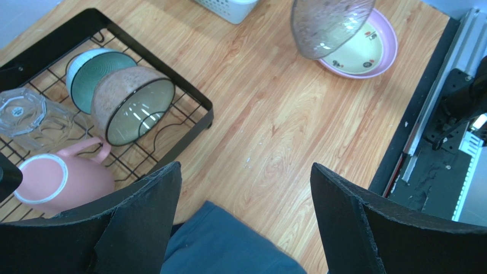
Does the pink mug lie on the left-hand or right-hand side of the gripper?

Left.

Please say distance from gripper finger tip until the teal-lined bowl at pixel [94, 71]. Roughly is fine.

32 centimeters.

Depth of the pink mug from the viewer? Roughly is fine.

28 centimeters.

